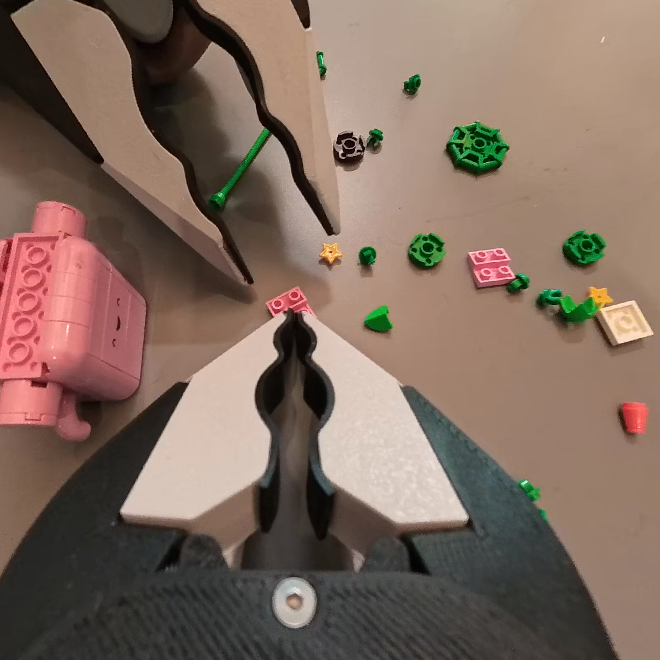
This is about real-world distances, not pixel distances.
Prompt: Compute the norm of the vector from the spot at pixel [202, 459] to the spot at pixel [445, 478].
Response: Roughly 4.8 cm in a straight line.

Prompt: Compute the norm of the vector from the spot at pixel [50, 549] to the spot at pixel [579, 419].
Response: Roughly 17.7 cm in a straight line.

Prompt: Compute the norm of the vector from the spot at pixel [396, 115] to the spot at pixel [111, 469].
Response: Roughly 20.9 cm in a straight line.

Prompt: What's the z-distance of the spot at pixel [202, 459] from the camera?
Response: Maybe 7.1 cm.

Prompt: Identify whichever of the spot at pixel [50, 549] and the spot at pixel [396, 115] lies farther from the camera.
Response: The spot at pixel [396, 115] is deeper.

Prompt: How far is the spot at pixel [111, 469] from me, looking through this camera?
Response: Close to 6.7 cm.

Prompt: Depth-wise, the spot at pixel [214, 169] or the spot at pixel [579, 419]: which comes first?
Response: The spot at pixel [579, 419], it seems.

